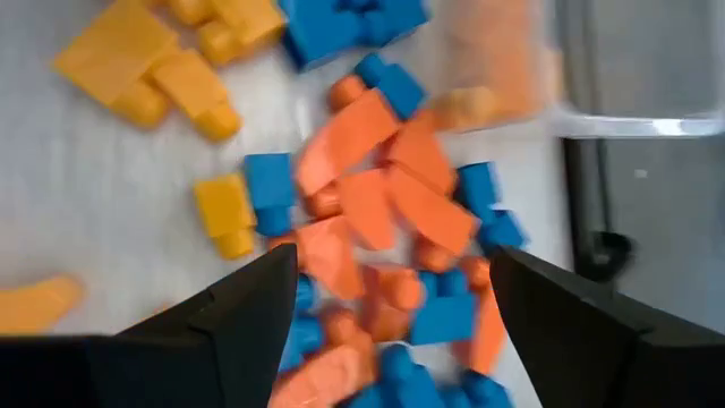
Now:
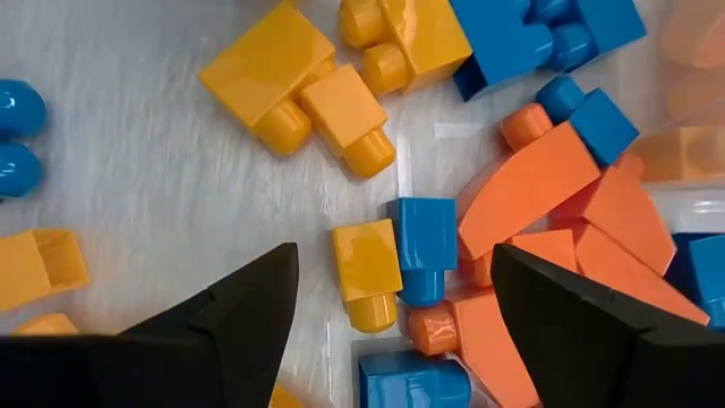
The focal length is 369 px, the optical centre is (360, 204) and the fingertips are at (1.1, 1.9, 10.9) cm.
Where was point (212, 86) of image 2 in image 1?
[67, 73]
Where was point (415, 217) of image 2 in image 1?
[260, 169]
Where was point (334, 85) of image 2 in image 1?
[180, 68]
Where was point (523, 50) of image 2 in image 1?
[337, 32]
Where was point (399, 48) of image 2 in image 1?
[227, 26]
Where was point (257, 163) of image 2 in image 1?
[123, 137]
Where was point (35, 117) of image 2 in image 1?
out of view
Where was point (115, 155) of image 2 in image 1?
out of view
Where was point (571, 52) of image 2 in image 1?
[377, 33]
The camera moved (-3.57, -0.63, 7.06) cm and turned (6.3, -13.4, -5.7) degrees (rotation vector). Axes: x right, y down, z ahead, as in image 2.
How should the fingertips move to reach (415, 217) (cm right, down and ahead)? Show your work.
In image 1: (260, 169)
Lens distortion: small
Corrected for the turn = (260, 169) rotated by (-6.3, 13.4, 5.7) degrees = (351, 205)
Shift in x = 351 - 415 = -64 px
Pixels from centre = 351 - 360 = -9 px
Depth = (focal length * move right - pixels from centre * move ahead) / shift = (369 * (-3.57) - (-9) * 7.06) / (-64) = (-1317.33 - (-63.54)) / (-64) = -1253.79 / (-64) = 19.6 cm
Right of the camera = (x - centre x) * depth / focal length = (415 - 360) * 19.6 / 369 = 2.9 cm
Down from the camera = (y - centre y) * depth / focal length = (217 - 204) * 19.6 / 369 = 0.7 cm
From the fingertips = (right, down, depth) - fingertips = (2.9, 0.7, 19.6) - (1.1, 1.9, 10.9) = (1.8, -1.2, 8.7) cm
Between the fingers? no
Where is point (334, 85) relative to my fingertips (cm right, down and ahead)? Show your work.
In image 1: (180, 68)
Lens distortion: small
Corrected for the turn = (180, 68) rotated by (-6.3, 13.4, 5.7) degrees = (292, 110)
Shift in x = 292 - 334 = -42 px
Pixels from centre = 292 - 360 = -68 px
Depth = (focal length * move right - pixels from centre * move ahead) / shift = (369 * (-3.57) - (-68) * 7.06) / (-42) = (-1317.33 - (-480.08)) / (-42) = -837.25 / (-42) = 19.9 cm
Right of the camera = (x - centre x) * depth / focal length = (334 - 360) * 19.9 / 369 = -1.4 cm
Down from the camera = (y - centre y) * depth / focal length = (85 - 204) * 19.9 / 369 = -6.4 cm
From the fingertips = (right, down, depth) - fingertips = (-1.4, -6.4, 19.9) - (1.1, 1.9, 10.9) = (-2.5, -8.3, 9.0) cm
Between the fingers? no
